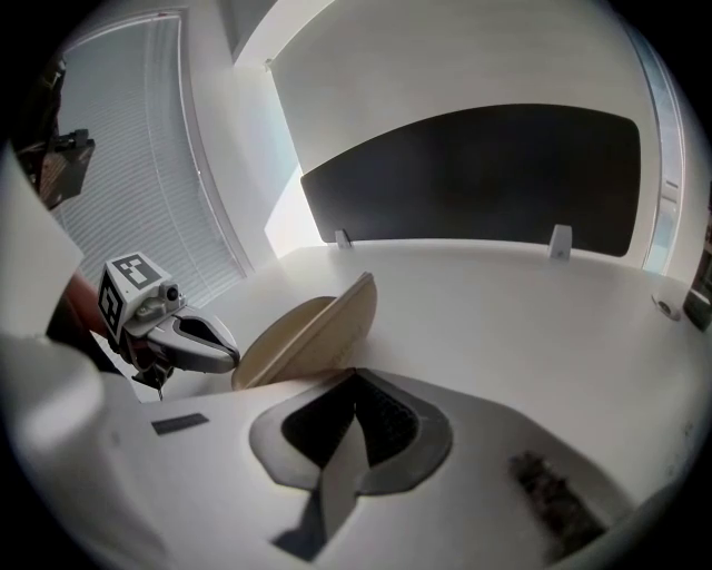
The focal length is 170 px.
Estimate the distance between the camera and the surface at x=327, y=186. No need to be exact. 17 in.
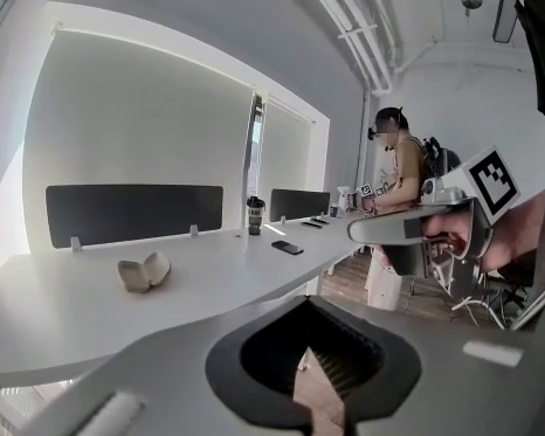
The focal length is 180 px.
Estimate the distance between the camera and the surface at x=436, y=124. No need to be exact. 78 in.
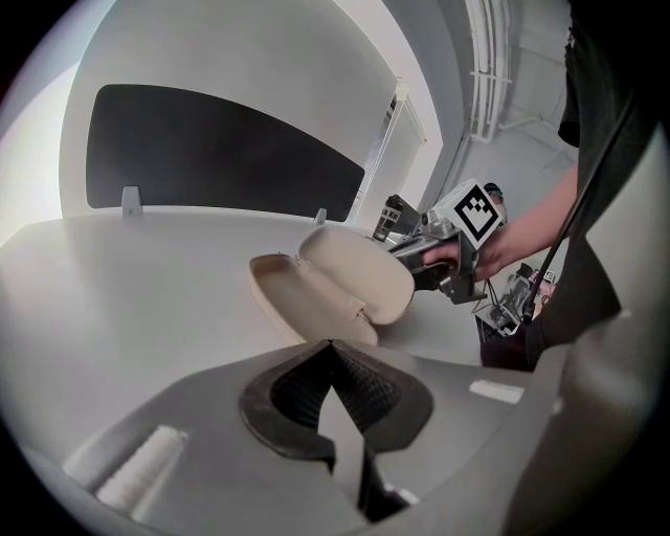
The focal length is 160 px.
Estimate the distance between the camera and the case at pixel x=330, y=284. No need to be exact. 8 in.
